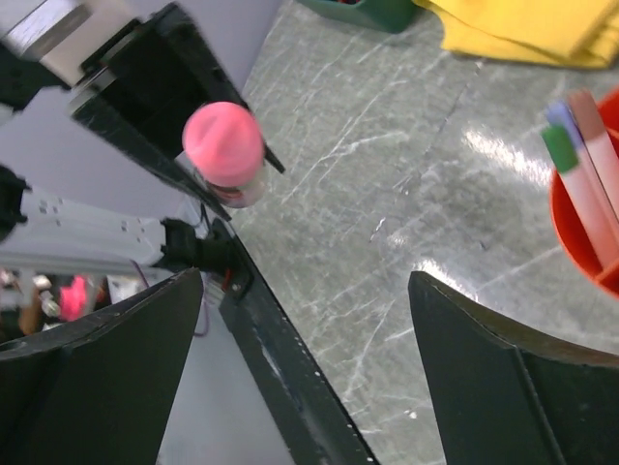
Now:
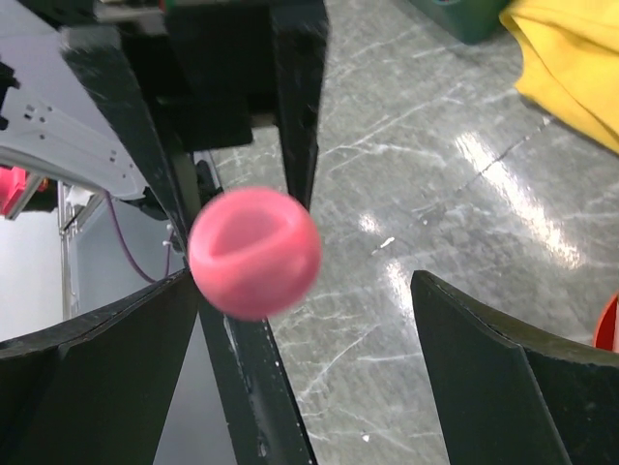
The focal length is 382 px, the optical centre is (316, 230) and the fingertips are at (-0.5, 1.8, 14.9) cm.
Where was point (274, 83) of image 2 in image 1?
[188, 70]
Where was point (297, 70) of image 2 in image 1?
[191, 50]
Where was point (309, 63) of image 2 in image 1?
[194, 41]
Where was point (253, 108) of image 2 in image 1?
[195, 104]
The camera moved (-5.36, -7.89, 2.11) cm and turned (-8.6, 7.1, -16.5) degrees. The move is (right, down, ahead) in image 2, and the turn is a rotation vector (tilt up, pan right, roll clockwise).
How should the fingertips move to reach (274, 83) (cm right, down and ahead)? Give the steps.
In image 1: (188, 70)
Lens distortion: small
Corrected for the turn = (188, 70) rotated by (8.6, -7.1, 16.5) degrees = (187, -54)
Parallax in y = -54 - 83 = -137 px
Pixels from centre = -54 - 230 = -284 px
Depth = (focal length * move down - pixels from centre * move ahead) / parallax = (382 * (-7.89) - (-284) * 2.11) / (-137) = (-3013.98 - (-599.24)) / (-137) = -2414.74 / (-137) = 17.6 cm
Right of the camera = (x - centre x) * depth / focal length = (274 - 316) * 17.6 / 382 = -1.9 cm
Down from the camera = (y - centre y) * depth / focal length = (83 - 230) * 17.6 / 382 = -6.8 cm
From the fingertips = (right, down, depth) - fingertips = (-1.9, -6.8, 17.6) - (-0.5, 1.8, 14.9) = (-1.4, -8.6, 2.7) cm
If I closed now, would that point be between the fingertips? no
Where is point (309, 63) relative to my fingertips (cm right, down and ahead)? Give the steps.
In image 1: (194, 41)
Lens distortion: small
Corrected for the turn = (194, 41) rotated by (8.6, -7.1, 16.5) degrees = (202, -86)
Parallax in y = -86 - 63 = -149 px
Pixels from centre = -86 - 230 = -316 px
Depth = (focal length * move down - pixels from centre * move ahead) / parallax = (382 * (-7.89) - (-316) * 2.11) / (-149) = (-3013.98 - (-666.76)) / (-149) = -2347.22 / (-149) = 15.8 cm
Right of the camera = (x - centre x) * depth / focal length = (309 - 316) * 15.8 / 382 = -0.3 cm
Down from the camera = (y - centre y) * depth / focal length = (63 - 230) * 15.8 / 382 = -6.9 cm
From the fingertips = (right, down, depth) - fingertips = (-0.3, -6.9, 15.8) - (-0.5, 1.8, 14.9) = (0.2, -8.7, 0.9) cm
If I closed now, would that point be between the fingertips? no
